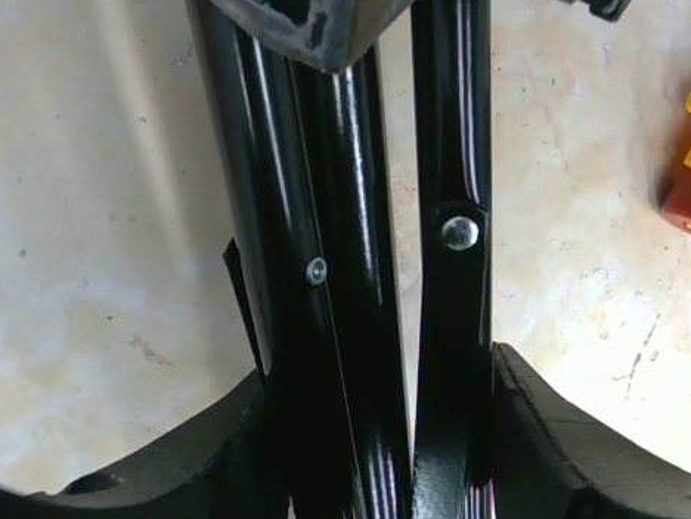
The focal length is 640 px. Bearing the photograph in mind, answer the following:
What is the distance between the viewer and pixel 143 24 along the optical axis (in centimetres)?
13.5

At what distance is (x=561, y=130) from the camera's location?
0.177 m

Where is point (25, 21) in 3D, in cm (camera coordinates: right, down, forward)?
(-6.1, -4.6, 12.8)

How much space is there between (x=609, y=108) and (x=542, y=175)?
0.029 metres

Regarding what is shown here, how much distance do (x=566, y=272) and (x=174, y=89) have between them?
12.2cm

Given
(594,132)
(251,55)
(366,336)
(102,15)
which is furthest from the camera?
(594,132)

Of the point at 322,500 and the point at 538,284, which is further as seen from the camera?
the point at 538,284

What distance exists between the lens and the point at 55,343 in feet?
0.473

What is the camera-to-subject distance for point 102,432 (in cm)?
15.3

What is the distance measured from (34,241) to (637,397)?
0.629 ft

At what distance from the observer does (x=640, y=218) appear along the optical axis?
0.195 m

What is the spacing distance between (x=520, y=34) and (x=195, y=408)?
0.126 m

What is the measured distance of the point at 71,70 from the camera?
132 millimetres

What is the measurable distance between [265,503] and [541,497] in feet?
0.141

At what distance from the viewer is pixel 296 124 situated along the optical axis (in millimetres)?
92

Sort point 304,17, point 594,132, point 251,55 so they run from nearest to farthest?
point 304,17 → point 251,55 → point 594,132

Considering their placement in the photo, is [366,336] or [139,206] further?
[139,206]

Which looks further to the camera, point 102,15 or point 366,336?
point 102,15

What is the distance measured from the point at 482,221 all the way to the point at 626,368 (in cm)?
13.4

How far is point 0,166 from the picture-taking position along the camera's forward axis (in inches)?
5.20

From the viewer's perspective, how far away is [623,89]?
0.181 metres

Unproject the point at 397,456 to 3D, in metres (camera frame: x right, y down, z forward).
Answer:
(0.010, 0.036, 0.117)

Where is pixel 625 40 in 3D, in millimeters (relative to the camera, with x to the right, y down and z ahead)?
(80, -62, 177)
